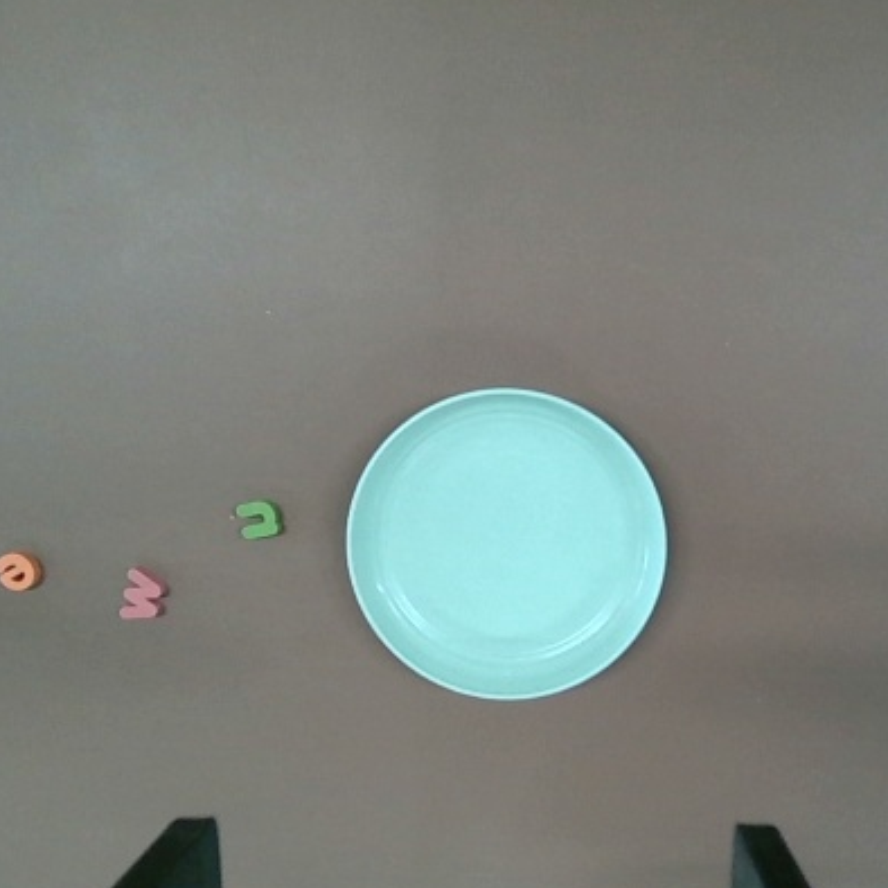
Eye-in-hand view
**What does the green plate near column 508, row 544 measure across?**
~20.0 cm

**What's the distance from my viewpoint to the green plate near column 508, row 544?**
~56.0 cm

